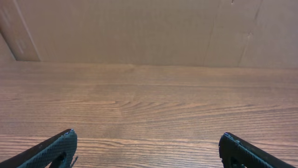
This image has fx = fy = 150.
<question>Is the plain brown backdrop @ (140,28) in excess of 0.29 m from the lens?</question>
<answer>Yes</answer>
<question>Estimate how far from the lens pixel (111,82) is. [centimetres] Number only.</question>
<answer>48</answer>
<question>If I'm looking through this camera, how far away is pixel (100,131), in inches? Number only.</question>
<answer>12</answer>
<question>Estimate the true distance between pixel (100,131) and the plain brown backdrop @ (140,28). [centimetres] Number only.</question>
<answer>38</answer>
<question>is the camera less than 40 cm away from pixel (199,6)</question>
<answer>No</answer>
